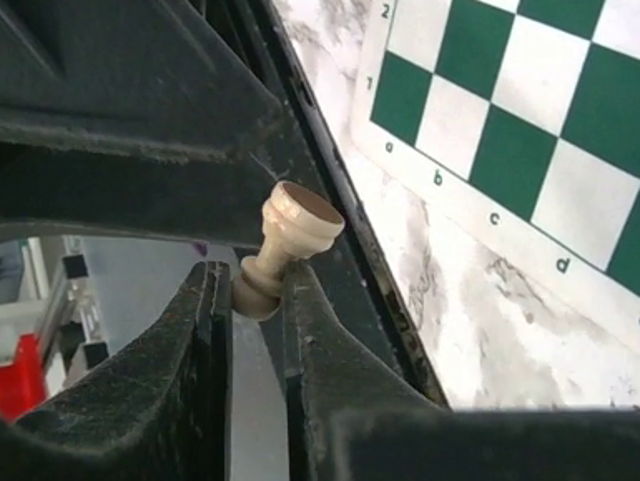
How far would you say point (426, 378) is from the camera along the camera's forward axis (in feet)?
1.19

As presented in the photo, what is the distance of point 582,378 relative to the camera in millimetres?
281

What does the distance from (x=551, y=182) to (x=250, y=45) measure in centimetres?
24.8

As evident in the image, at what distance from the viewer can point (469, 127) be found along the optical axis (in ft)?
1.02

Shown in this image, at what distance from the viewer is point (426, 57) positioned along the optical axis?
326 mm

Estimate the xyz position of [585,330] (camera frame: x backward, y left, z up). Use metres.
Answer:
(-0.277, -0.099, -0.033)

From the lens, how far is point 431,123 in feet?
1.08

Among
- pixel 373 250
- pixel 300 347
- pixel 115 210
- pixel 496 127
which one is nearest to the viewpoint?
pixel 300 347

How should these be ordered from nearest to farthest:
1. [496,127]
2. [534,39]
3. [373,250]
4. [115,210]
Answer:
[115,210]
[534,39]
[496,127]
[373,250]

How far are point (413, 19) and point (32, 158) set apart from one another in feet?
0.67

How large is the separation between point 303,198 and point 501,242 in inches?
7.09

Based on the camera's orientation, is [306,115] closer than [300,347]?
No

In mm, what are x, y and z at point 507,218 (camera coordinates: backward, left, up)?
(-300, -77, 9)

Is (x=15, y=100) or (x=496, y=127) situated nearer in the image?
(x=15, y=100)

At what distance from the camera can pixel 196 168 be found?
18.3cm

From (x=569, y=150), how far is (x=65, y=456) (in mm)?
254

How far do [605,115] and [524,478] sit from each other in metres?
0.25

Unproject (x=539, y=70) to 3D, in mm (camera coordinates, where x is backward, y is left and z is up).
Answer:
(-275, -84, 65)

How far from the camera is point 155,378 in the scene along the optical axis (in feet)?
0.28

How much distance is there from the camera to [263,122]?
0.11 m

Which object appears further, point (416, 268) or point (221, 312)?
point (416, 268)

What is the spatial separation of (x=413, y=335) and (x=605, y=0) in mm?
184

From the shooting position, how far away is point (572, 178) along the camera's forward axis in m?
0.27
